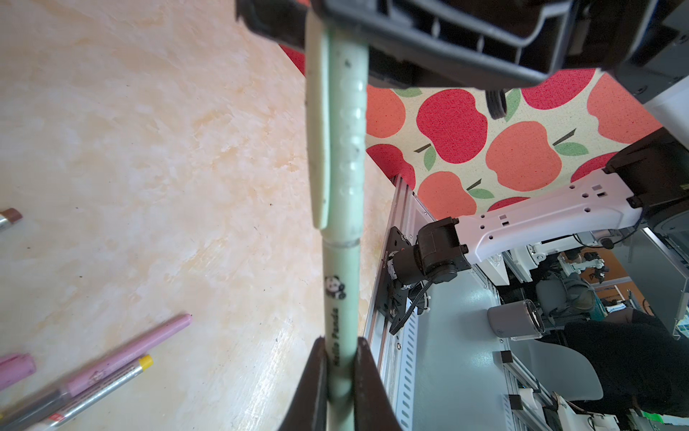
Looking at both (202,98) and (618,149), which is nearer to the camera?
(202,98)

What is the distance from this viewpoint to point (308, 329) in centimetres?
31.0

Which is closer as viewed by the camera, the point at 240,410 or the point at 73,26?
the point at 240,410

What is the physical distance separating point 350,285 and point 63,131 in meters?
0.313

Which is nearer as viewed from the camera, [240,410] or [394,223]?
[240,410]

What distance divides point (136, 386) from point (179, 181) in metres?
0.184

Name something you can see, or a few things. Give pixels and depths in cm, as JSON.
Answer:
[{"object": "sage green pen", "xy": [341, 264], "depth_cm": 6.9}]

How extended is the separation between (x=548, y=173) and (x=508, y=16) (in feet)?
2.338

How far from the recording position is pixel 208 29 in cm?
41.3

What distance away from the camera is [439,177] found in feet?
2.249

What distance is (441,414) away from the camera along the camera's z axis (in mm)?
414

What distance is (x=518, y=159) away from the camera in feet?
1.963

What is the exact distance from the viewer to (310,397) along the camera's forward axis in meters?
0.065

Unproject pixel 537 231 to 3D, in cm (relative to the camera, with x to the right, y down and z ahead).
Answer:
(27.6, 2.7, 33.6)

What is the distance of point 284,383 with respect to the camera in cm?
26.5

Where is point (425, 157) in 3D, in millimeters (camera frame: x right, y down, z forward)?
(238, -136, 663)

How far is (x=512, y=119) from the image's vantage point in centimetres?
55.2

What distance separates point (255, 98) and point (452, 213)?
2.035ft
